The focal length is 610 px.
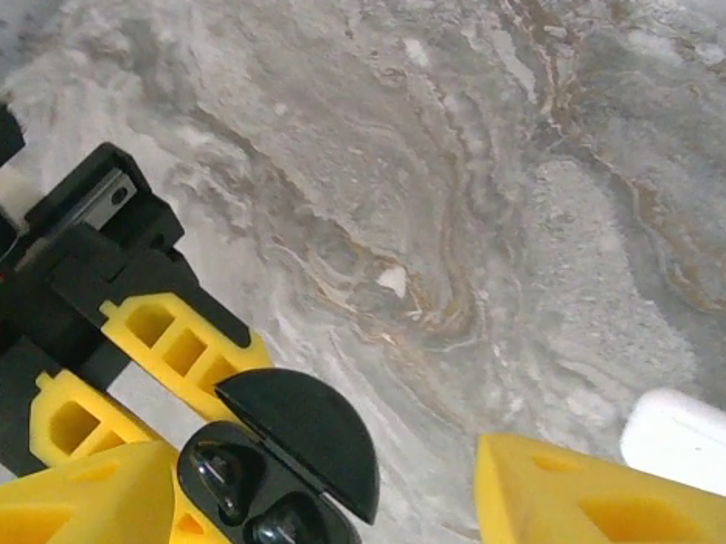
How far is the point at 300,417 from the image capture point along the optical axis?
133 mm

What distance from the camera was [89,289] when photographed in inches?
6.09

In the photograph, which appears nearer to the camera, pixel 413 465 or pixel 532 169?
pixel 413 465

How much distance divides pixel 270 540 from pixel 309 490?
13 millimetres

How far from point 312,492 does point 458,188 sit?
292 millimetres

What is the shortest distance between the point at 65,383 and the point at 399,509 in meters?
0.242

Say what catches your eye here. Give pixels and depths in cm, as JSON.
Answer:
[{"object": "table", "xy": [518, 98], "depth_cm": 40.6}]

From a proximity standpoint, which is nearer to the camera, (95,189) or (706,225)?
(95,189)

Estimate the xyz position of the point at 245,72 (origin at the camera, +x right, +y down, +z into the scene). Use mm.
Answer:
(-100, -171, 502)

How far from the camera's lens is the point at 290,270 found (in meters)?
0.420

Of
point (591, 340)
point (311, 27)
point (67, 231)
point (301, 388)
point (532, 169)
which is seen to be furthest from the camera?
point (311, 27)

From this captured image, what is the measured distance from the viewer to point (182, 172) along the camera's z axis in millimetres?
487

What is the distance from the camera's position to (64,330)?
17.1 centimetres

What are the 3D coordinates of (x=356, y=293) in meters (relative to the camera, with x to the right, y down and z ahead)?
(-0.005, 0.014, 0.398)

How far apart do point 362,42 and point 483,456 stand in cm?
43.1

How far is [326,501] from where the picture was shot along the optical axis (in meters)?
0.136

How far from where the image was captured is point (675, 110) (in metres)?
0.368

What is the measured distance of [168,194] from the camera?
485 millimetres
